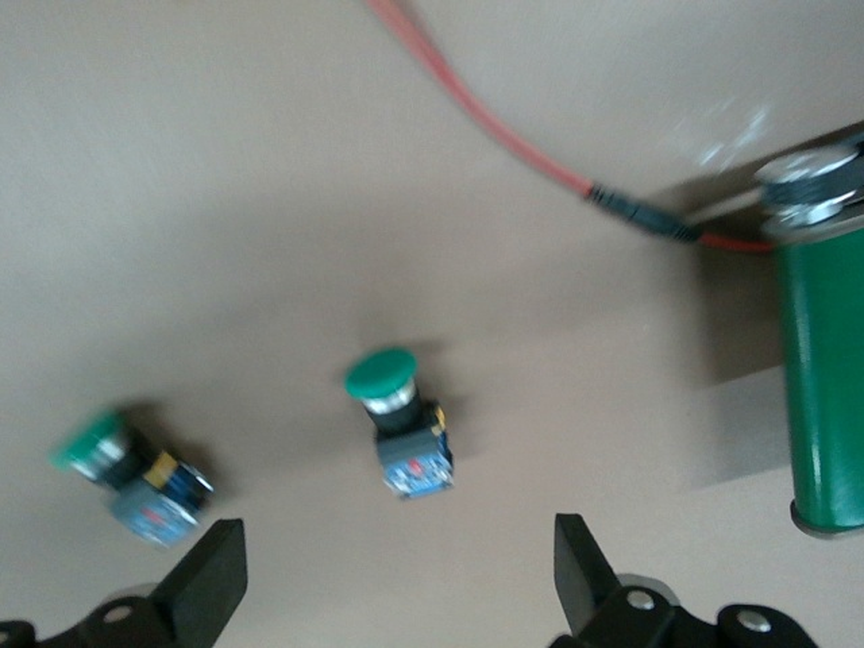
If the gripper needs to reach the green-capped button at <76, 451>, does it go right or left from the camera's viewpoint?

Left.

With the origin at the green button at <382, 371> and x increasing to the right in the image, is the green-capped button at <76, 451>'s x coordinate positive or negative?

Negative.

